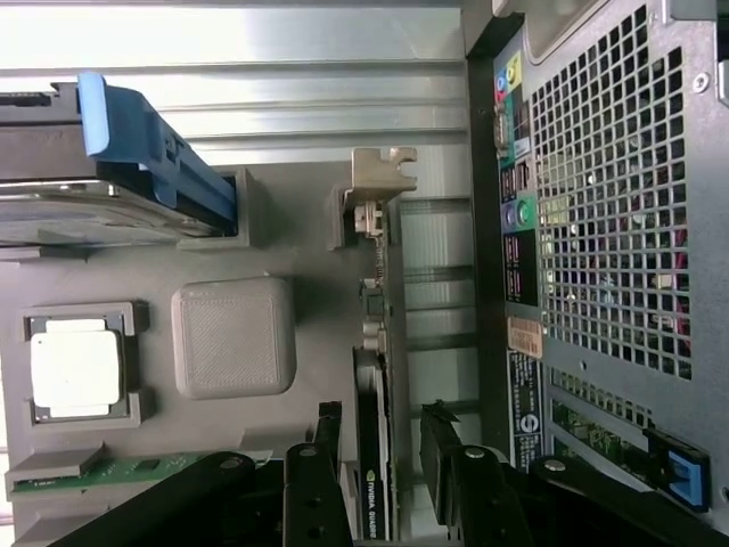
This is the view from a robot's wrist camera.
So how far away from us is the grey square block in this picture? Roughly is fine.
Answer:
0.11 meters
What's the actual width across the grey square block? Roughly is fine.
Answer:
0.03 meters
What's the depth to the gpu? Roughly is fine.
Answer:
0.18 meters
